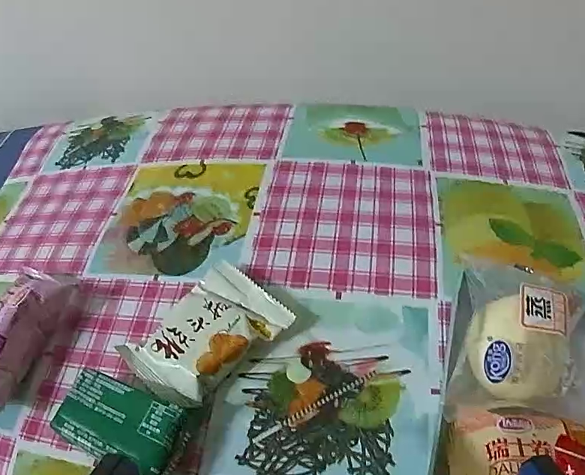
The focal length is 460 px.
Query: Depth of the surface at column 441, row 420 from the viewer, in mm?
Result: It's about 190 millimetres away.
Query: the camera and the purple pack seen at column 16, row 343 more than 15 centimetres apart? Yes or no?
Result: Yes
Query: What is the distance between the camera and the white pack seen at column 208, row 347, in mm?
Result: 242 millimetres, roughly.
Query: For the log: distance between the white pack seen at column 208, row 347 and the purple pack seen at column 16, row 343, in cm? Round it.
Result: It comes to 13 centimetres.
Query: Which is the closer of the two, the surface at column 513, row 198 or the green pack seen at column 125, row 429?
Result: The green pack seen at column 125, row 429 is in front.
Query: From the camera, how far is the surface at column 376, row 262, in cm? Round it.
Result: Close to 29 centimetres.
